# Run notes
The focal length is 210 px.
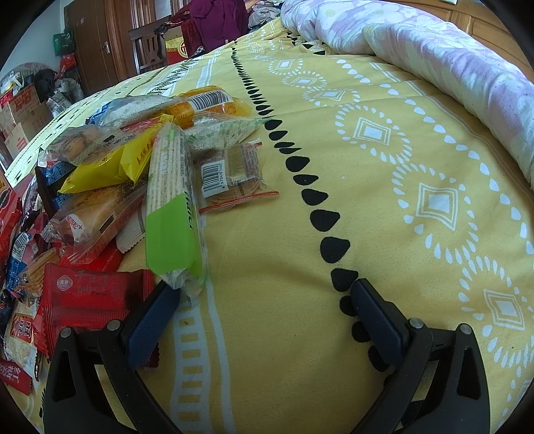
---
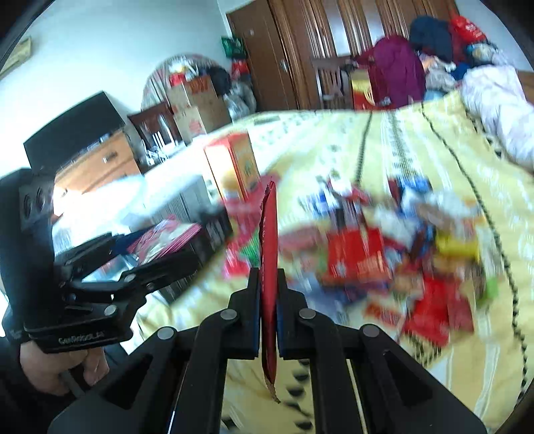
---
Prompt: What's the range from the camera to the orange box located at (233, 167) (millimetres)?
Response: 399

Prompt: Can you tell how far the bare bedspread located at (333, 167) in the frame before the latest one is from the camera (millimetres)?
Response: 146

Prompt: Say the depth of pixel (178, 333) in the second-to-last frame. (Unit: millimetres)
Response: 85

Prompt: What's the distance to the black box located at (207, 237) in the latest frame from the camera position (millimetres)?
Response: 335

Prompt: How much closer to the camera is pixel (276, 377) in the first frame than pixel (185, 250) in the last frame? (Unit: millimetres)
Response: 53

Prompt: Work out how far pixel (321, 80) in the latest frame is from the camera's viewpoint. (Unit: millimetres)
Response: 1605

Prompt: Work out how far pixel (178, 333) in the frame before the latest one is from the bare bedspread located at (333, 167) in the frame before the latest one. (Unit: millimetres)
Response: 150

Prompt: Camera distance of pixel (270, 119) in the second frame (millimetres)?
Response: 1168

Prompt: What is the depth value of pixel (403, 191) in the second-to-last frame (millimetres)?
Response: 124

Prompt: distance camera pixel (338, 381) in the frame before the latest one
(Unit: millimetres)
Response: 66

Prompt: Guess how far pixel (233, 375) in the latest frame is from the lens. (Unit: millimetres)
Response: 186

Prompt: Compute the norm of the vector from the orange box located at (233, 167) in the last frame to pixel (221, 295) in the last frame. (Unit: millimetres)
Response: 247

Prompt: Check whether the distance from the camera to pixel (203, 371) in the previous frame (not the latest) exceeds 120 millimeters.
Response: Nope.

